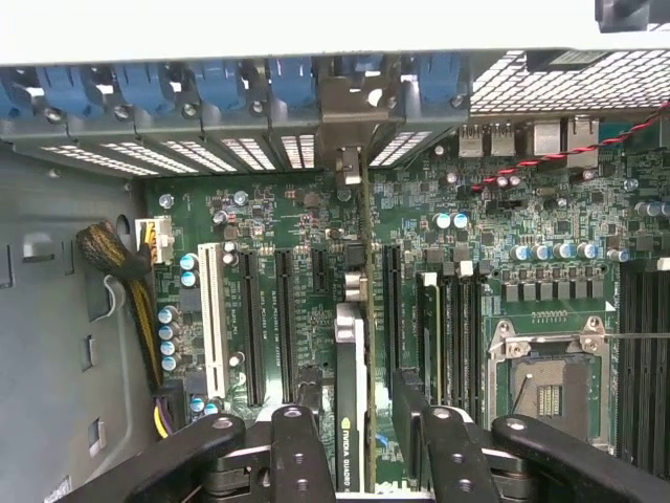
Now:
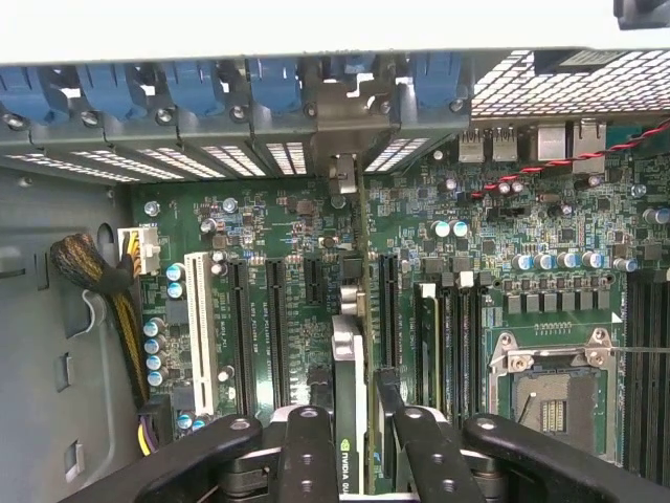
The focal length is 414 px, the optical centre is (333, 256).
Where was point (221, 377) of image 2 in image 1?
[232, 362]
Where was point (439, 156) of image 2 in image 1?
[440, 151]
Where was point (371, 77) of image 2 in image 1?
[378, 74]
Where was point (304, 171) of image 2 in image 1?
[312, 165]
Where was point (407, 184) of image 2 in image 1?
[410, 178]
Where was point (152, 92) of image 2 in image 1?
[179, 89]
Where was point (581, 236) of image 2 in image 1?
[576, 228]
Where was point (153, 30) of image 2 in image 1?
[192, 33]
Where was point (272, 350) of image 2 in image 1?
[281, 337]
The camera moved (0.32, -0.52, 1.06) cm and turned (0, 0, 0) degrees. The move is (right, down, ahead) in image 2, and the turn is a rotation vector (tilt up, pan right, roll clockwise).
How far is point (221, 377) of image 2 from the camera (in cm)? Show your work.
Same point in image 1: (232, 362)
Lens distortion: small
Without the rotation = (232, 362) rotated by (0, 0, 0) degrees = (232, 362)
Parallax in y = 362 - 377 = -15 px
Pixels from centre = 362 - 256 = 106 px
Depth = (focal length * move down - pixels from centre * move ahead) / parallax = (414 * (-0.52) - 106 * 1.06) / (-15) = (-215.28 - 112.36) / (-15) = -327.64 / (-15) = 21.8 cm
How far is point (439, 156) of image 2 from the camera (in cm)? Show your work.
Same point in image 1: (440, 151)
Lens distortion: small
Without the rotation = (440, 151) rotated by (0, 0, 0) degrees = (440, 151)
Parallax in y = 151 - 156 = -5 px, too small to triangulate
Depth ~ 21.3 cm
